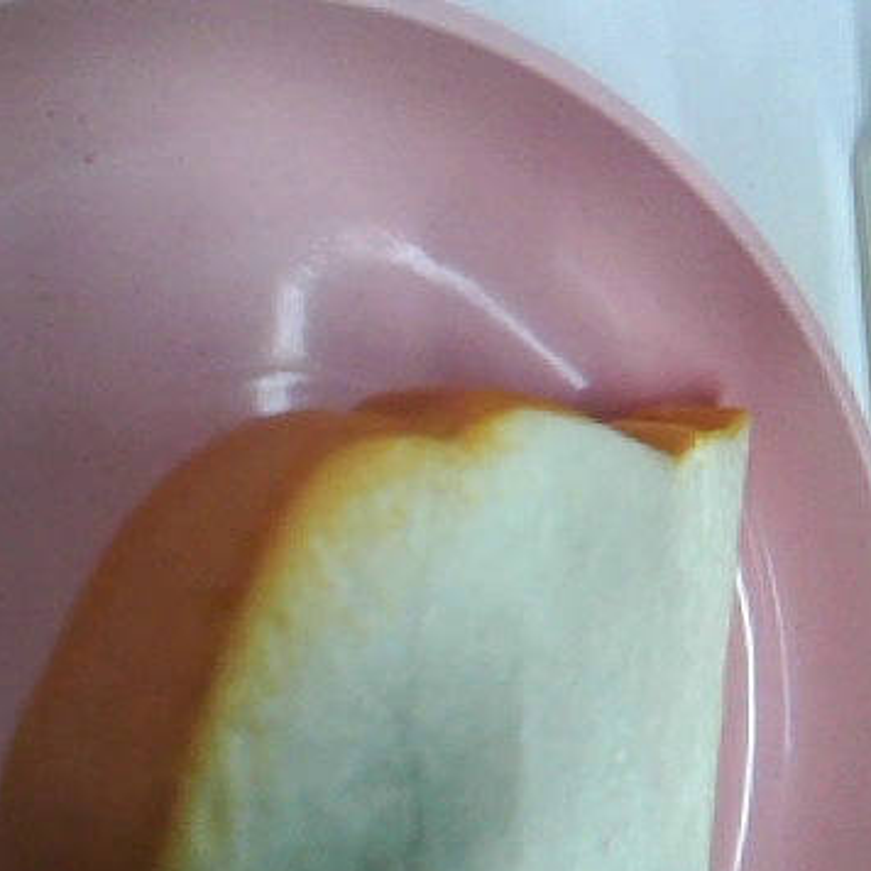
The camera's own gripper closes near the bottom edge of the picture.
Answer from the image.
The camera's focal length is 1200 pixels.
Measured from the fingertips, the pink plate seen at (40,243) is 87 millimeters away.
